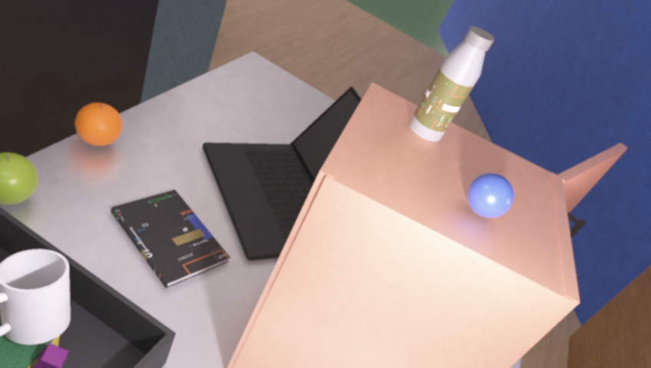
The straight-line distance between the bottle located at (451, 86) and the block located at (51, 357) is 568 mm.
From the viewpoint of this photo, the ball located at (490, 195) is 545 mm away.
In this image, the depth of the block located at (51, 357) is roughly 632 mm.
